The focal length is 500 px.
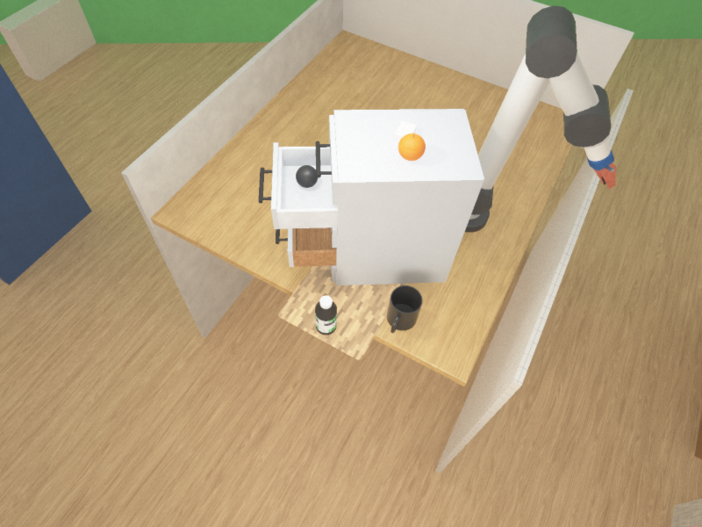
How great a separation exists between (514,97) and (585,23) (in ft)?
2.373

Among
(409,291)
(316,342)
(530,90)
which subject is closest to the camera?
(530,90)

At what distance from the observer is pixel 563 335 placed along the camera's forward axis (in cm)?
230.7

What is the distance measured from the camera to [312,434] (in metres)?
2.019

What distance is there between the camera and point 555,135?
5.915 feet

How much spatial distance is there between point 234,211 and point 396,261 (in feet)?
1.823

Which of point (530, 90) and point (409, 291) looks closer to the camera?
point (530, 90)

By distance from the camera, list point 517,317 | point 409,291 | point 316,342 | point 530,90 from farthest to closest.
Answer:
point 316,342 > point 517,317 > point 409,291 > point 530,90

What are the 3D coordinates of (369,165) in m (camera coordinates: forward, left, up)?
(1.096, -0.041, 0.215)

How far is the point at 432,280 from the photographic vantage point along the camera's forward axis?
143.0 centimetres

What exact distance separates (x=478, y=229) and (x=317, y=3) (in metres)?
1.061

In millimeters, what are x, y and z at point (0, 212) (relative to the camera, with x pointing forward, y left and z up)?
(2135, 1502, 220)

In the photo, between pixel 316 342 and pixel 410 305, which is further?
pixel 316 342

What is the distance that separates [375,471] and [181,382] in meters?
0.887

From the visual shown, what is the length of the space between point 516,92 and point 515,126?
0.089 m

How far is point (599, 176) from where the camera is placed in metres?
1.340

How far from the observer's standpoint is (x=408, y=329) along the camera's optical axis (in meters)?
1.353

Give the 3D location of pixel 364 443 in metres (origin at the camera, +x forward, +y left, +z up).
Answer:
(2.007, -0.055, -0.723)

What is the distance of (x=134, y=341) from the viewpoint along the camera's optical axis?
2.211 meters

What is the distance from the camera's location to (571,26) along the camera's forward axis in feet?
3.384

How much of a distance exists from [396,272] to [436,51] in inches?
42.05

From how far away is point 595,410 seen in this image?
6.942 feet
